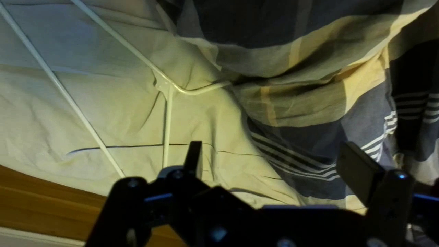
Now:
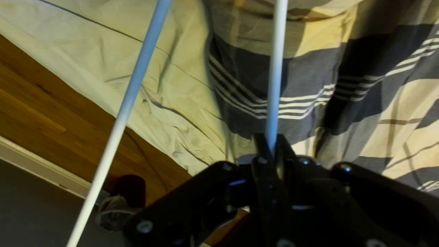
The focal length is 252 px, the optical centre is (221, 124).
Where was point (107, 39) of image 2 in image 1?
[154, 156]
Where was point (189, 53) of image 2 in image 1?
[230, 136]
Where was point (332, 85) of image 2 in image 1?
[393, 112]
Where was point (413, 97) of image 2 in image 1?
out of view
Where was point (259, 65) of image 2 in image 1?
[309, 137]
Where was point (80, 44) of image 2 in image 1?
[133, 169]
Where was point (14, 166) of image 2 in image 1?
out of view
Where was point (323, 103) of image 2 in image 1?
[391, 133]
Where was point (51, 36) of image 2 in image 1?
[107, 173]
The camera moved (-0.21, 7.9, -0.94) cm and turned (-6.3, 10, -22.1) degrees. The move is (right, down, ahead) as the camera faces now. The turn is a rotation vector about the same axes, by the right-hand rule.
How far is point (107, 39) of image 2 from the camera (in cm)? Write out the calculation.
Same point in image 1: (154, 156)
Lens distortion: small
Corrected for the turn = (154, 156) rotated by (6.3, -10, 22.1) degrees = (103, 92)
Disparity in y = 92 − 39 = 53 px
Pixels from centre = 92 − 124 = -32 px
Depth = (focal length × move down − pixels from centre × move ahead) ÷ disparity = (252 × 7.9 − (-32) × (-0.94)) ÷ 53 = (1990.8 − 30.08) ÷ 53 = 1960.72 ÷ 53 = 37.0 cm
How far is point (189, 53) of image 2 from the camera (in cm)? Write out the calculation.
Same point in image 1: (230, 136)
Lens distortion: small
Corrected for the turn = (230, 136) rotated by (6.3, -10, 22.1) degrees = (187, 103)
Disparity in y = 103 − 53 = 50 px
Pixels from centre = 103 − 124 = -21 px
Depth = (focal length × move down − pixels from centre × move ahead) ÷ disparity = (252 × 7.9 − (-21) × (-0.94)) ÷ 50 = (1990.8 − 19.74) ÷ 50 = 1971.06 ÷ 50 = 39.4 cm
